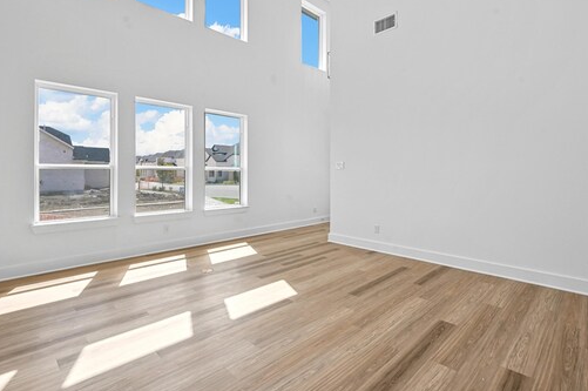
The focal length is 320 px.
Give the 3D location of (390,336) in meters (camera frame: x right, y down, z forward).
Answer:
(0.69, 0.99, 2.28)

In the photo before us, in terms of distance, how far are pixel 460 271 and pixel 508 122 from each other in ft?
5.87

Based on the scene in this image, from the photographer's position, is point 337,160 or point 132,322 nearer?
point 132,322

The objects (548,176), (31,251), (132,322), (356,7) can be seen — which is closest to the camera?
(132,322)

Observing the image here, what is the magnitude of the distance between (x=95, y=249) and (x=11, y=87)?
208 centimetres

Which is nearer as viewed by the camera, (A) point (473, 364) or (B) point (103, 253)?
(A) point (473, 364)

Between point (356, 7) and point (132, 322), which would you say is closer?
point (132, 322)

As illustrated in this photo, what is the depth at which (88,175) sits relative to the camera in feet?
14.0

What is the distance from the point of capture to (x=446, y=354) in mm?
2052

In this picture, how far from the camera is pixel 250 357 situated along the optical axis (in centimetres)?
208

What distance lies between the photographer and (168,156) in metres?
4.97

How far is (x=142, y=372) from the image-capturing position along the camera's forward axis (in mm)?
1957

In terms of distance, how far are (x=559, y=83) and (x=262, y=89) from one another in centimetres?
456

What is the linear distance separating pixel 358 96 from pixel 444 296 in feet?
10.3

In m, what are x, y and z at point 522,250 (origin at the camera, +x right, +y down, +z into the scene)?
(2.48, 0.59, 3.33)

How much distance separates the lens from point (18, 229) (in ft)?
12.1

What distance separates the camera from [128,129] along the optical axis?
14.5ft

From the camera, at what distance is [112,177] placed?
4428 mm

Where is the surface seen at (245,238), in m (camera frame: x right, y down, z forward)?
(-0.83, 0.74, 5.66)

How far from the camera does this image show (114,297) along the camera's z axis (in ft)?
10.2

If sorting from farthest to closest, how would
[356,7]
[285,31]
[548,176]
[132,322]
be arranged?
[285,31]
[356,7]
[548,176]
[132,322]

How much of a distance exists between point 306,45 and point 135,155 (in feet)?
15.1

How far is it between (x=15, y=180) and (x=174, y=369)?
124 inches
